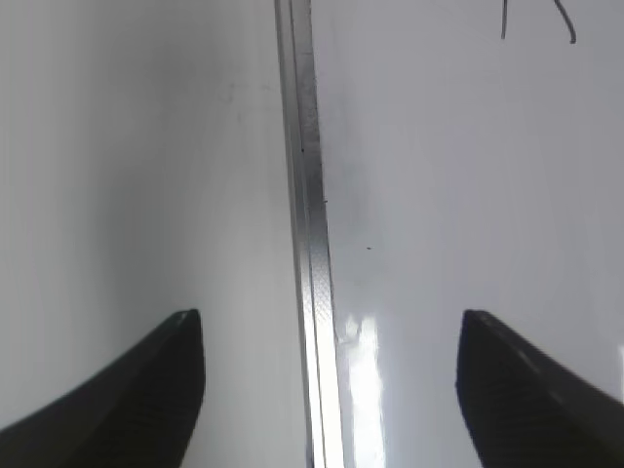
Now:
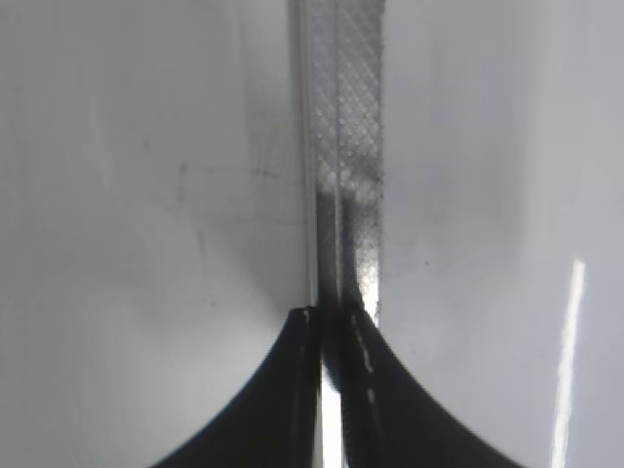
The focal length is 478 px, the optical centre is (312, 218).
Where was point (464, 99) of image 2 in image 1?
[347, 52]
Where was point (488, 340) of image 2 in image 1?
[372, 163]
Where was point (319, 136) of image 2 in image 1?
[287, 67]
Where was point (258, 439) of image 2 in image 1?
on the gripper
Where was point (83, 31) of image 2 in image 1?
[196, 32]
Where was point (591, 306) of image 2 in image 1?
[421, 146]
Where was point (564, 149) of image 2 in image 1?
[394, 72]
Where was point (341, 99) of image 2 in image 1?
[295, 53]
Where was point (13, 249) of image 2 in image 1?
[160, 118]
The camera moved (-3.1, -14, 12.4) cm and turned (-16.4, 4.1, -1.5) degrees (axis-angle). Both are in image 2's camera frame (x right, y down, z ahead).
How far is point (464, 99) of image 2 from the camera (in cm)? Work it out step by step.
Match in image 1: (347, 52)
Lens distortion: small
Corrected for the turn = (347, 52) rotated by (16.4, -4.1, 1.5) degrees = (322, -122)
Shift in y = -122 - 99 = -221 px
Pixels from centre = -122 - 218 = -340 px
Depth = (focal length * move down - pixels from centre * move ahead) / shift = (478 * (-14) - (-340) * 12.4) / (-221) = (-6692 - (-4216)) / (-221) = -2476 / (-221) = 11.2 cm
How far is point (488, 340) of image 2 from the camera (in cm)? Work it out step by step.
Match in image 1: (372, 163)
Lens distortion: small
Corrected for the turn = (372, 163) rotated by (16.4, -4.1, 1.5) degrees = (344, 18)
Shift in y = 18 - 340 = -322 px
Pixels from centre = 18 - 218 = -200 px
Depth = (focal length * move down - pixels from centre * move ahead) / shift = (478 * (-14) - (-200) * 12.4) / (-322) = (-6692 - (-2480)) / (-322) = -4212 / (-322) = 13.1 cm
